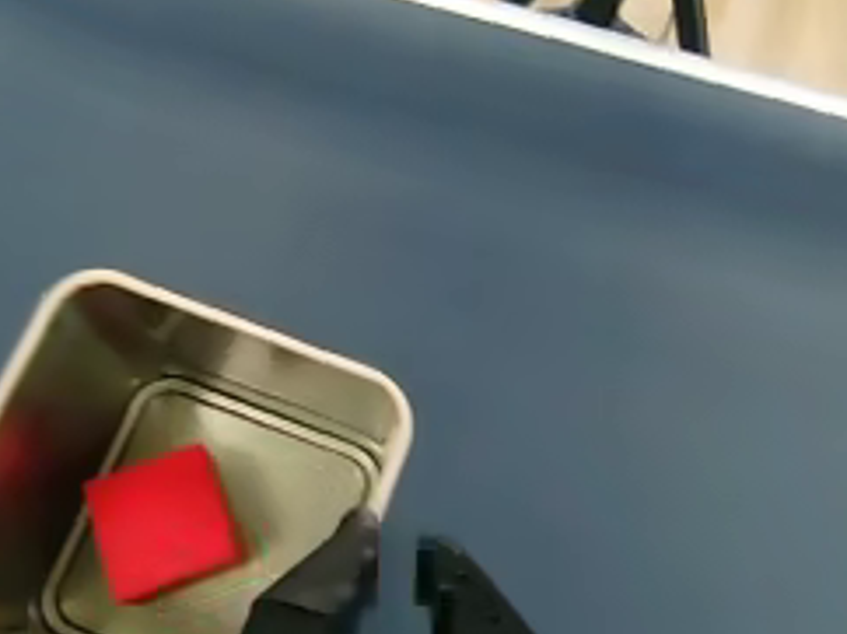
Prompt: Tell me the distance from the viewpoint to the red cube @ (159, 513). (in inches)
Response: Roughly 8.7 in.

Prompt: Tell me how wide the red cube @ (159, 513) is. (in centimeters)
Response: Roughly 3.5 cm.

